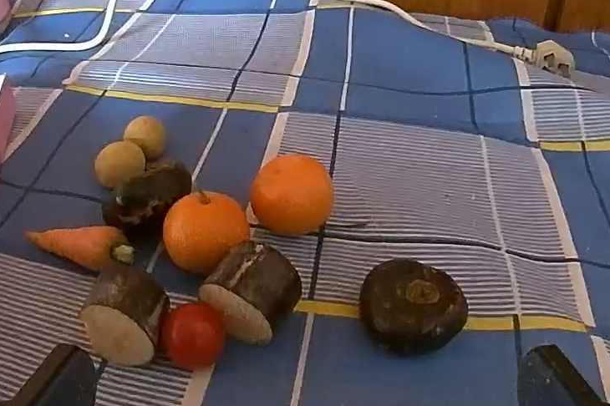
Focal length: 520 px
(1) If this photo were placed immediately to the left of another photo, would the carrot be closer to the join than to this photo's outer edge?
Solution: no
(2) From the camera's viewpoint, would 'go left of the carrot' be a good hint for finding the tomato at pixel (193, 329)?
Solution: no
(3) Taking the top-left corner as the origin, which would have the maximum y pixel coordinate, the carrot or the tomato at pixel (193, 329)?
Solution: the tomato
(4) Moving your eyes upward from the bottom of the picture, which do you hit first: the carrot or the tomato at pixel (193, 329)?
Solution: the tomato
